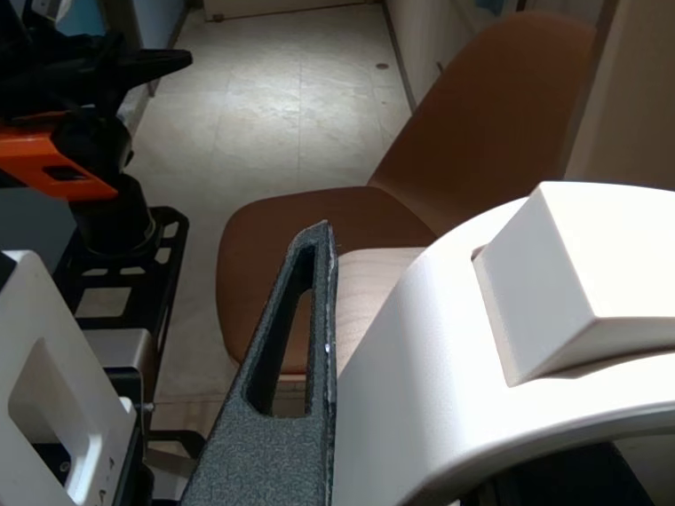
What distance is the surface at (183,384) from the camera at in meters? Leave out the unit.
1.41
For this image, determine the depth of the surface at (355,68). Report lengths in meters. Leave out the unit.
2.98
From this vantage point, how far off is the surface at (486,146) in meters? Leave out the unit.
0.92
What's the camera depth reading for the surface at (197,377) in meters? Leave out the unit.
1.42
